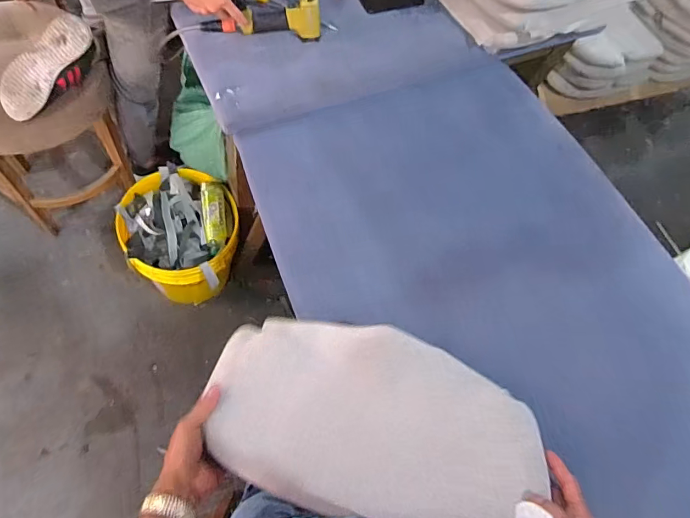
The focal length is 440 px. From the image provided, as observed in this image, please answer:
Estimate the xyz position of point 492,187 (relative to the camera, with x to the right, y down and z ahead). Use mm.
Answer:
(300, -150, 930)

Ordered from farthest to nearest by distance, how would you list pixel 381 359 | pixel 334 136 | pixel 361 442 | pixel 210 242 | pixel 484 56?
pixel 210 242 → pixel 484 56 → pixel 334 136 → pixel 381 359 → pixel 361 442

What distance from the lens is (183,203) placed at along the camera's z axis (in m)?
1.217

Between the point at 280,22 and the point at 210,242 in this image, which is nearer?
the point at 280,22

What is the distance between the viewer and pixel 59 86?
971 millimetres

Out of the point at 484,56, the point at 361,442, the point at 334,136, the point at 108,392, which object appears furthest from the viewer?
the point at 108,392

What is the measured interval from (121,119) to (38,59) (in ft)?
1.089

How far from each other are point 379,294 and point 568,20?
0.815 meters

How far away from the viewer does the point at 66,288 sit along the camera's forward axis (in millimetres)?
1443

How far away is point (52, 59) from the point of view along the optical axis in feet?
3.002

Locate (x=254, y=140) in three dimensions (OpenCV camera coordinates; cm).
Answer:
(-18.4, -23.9, 85.8)

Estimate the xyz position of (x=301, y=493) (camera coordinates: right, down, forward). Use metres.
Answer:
(-0.054, 0.275, 0.531)

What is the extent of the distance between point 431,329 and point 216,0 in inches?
29.67

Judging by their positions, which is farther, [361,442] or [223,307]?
[223,307]

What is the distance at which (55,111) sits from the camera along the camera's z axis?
1.042 m

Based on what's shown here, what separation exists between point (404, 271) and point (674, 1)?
7.037 ft

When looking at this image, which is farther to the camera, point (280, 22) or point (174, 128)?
point (174, 128)

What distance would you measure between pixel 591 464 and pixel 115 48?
4.314 feet

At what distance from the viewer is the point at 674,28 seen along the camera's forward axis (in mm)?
2100

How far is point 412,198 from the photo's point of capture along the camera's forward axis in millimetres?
902

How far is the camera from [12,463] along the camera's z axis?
4.007 ft

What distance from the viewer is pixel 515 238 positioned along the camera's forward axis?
0.896 m

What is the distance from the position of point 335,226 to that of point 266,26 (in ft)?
1.600
